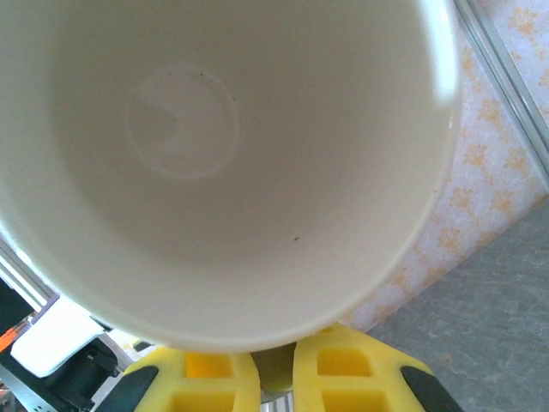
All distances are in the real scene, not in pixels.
**How far apart, point to point, are the point at (416, 357) and the point at (280, 188)? Tell me briefly.**
Straight line: 59.0 cm.

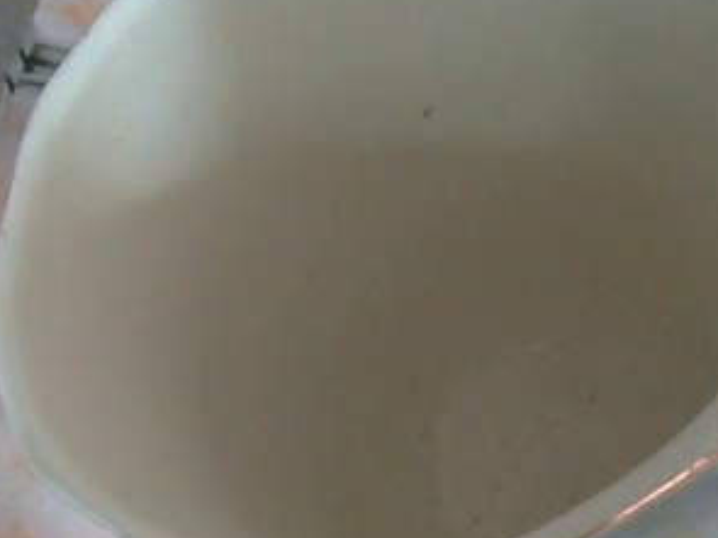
**How far apart, point to point, are the point at (402, 213) and the point at (711, 273)? Tell me briefly.**
Straight line: 4.5 cm.

